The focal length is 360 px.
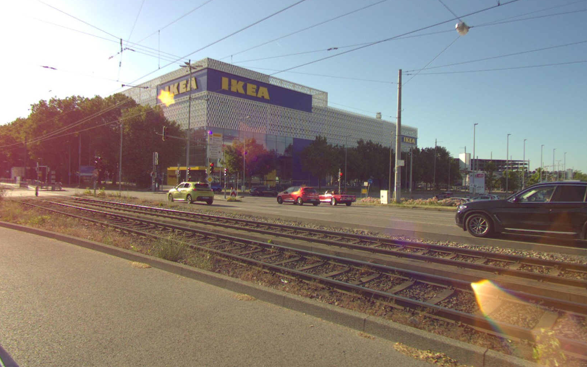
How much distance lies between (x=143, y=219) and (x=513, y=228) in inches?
501

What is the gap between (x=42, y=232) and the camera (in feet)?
28.5

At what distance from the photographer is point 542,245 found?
29.3 ft

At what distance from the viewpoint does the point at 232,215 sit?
53.7 feet

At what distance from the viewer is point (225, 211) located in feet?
58.7

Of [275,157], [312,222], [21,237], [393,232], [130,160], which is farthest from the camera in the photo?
[275,157]

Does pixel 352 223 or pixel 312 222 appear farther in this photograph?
pixel 312 222

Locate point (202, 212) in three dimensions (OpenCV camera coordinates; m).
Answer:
(-4.25, 1.33, 16.71)

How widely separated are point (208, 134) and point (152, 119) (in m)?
41.3

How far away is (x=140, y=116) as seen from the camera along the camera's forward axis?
71.5 meters

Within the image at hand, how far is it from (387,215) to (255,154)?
61483 mm

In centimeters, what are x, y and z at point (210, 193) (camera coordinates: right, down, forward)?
(-554, 64, 2382)

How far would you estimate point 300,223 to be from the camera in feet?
46.0

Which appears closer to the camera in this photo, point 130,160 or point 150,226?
point 150,226

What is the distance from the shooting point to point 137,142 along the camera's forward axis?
223 ft

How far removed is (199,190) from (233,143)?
5672 cm

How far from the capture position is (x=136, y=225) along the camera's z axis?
1323 cm

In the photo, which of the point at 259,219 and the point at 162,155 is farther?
the point at 162,155

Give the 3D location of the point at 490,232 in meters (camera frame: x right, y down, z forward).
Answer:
(5.88, 1.43, 11.10)

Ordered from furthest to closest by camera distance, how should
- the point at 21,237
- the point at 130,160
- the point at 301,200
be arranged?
the point at 130,160 → the point at 301,200 → the point at 21,237

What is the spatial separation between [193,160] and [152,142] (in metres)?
33.8

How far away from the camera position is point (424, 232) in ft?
35.7

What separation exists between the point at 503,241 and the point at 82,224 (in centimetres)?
1328
